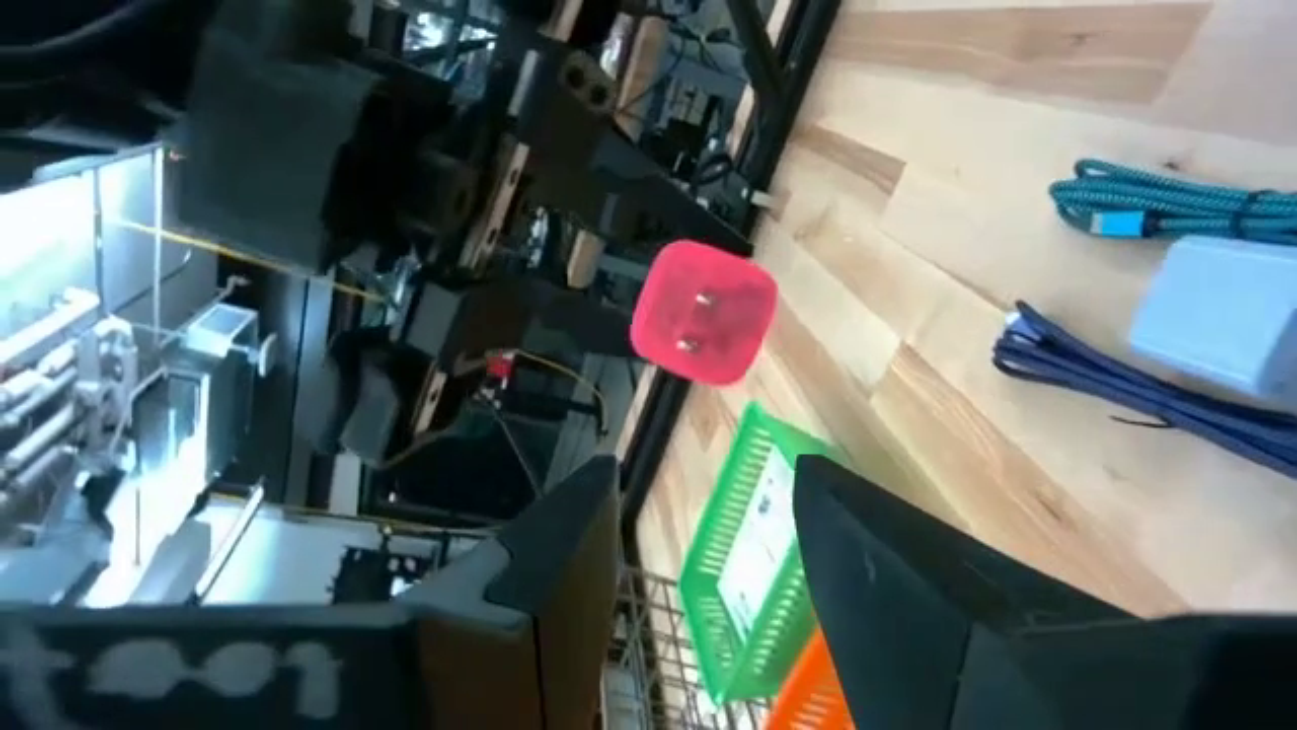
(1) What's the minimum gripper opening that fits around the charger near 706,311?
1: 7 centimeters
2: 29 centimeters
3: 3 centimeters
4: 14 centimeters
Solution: 3
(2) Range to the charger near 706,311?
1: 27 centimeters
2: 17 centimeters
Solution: 2
